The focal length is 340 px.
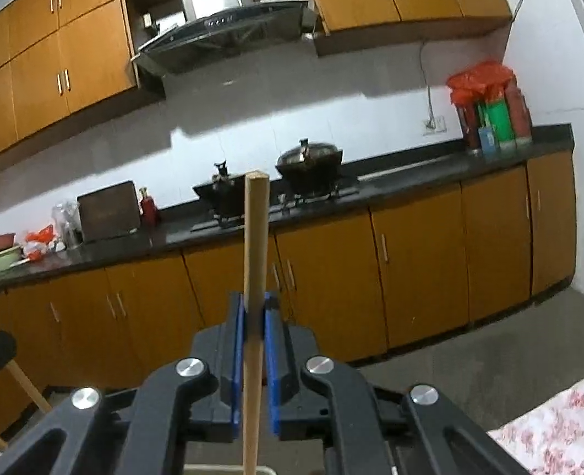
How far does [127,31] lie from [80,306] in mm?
1332

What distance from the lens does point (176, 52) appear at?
1.33m

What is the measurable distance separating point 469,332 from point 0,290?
2.41 metres

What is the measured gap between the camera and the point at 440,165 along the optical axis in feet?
4.86

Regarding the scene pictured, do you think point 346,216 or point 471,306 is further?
point 471,306

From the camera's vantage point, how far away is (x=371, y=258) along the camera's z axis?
1.30 m

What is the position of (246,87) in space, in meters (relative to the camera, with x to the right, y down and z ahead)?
(-0.229, -0.801, 1.673)

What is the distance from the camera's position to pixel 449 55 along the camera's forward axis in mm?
1636

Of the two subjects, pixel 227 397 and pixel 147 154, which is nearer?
pixel 227 397

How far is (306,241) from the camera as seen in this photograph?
50.31 inches

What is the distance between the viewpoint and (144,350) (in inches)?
54.33

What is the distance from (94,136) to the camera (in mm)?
1707

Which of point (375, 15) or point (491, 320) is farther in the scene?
point (491, 320)

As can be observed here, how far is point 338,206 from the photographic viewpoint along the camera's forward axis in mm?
1252

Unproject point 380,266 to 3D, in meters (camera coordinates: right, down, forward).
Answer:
(0.352, 0.118, 1.308)

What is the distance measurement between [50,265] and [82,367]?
0.56 m

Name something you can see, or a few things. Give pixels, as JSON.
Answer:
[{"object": "handle", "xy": [256, 233]}]

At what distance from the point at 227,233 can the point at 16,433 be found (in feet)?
5.17
